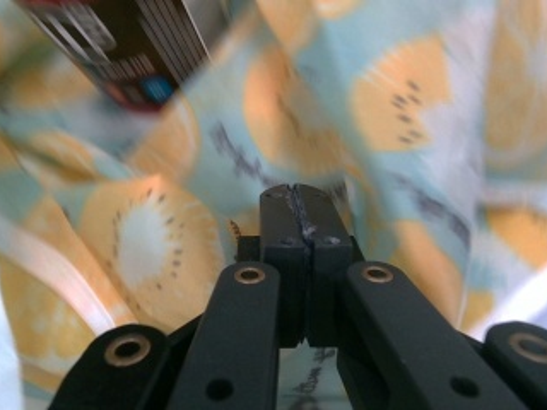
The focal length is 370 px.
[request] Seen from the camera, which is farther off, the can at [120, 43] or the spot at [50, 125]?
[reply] the spot at [50, 125]
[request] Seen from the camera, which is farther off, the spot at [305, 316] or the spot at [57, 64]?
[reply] the spot at [57, 64]
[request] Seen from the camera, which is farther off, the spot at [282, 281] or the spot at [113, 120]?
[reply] the spot at [113, 120]
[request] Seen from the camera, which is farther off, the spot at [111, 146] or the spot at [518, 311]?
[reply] the spot at [111, 146]
